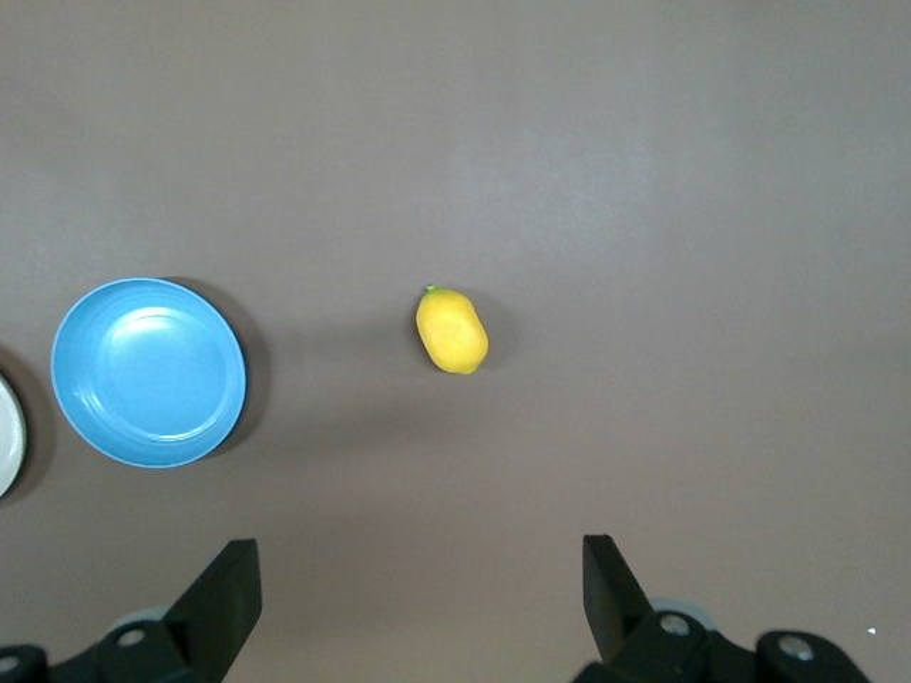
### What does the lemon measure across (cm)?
6.0 cm

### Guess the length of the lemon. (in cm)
9.4 cm

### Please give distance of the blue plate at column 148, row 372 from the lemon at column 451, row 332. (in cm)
32.7 cm

